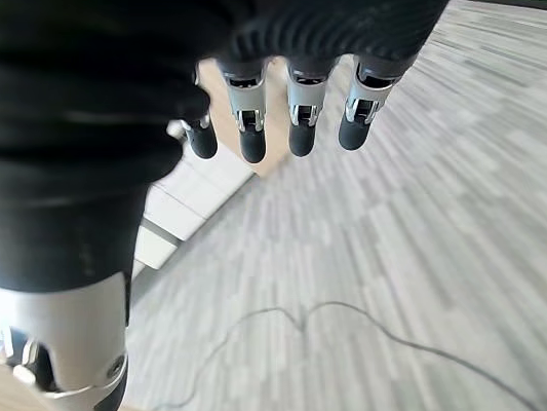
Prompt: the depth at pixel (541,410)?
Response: 22.3 inches

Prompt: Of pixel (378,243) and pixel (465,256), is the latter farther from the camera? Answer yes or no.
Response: no

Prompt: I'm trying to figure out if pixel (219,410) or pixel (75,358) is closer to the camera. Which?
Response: pixel (75,358)

